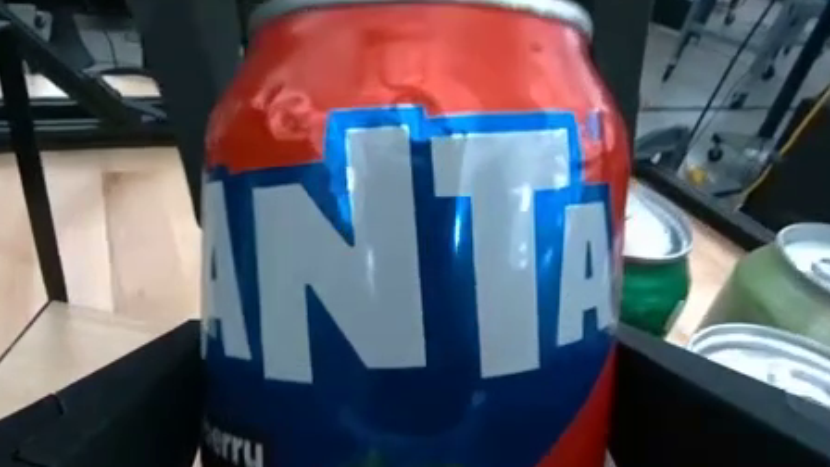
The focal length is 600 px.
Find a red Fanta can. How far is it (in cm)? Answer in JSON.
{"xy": [417, 271], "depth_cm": 7.1}
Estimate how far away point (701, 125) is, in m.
3.362
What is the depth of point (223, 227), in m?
0.080
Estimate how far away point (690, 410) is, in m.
0.078
